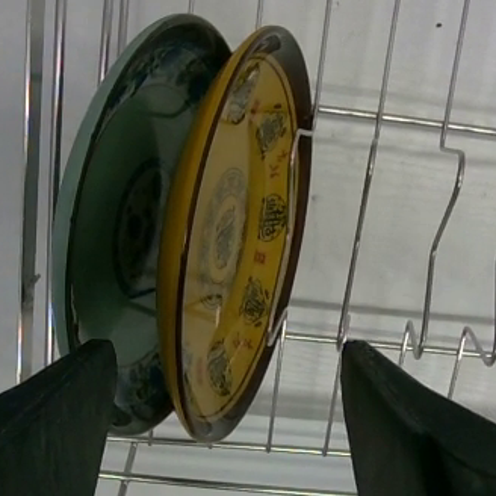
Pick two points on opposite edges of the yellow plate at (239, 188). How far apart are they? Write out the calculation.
True size ≈ 13.4 cm
Edges: (196, 438), (267, 28)
Size in pixels = √((267 - 196)² + (438 - 28)²) = 416 px
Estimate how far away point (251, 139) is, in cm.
23.1
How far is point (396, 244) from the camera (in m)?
0.306
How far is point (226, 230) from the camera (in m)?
0.226
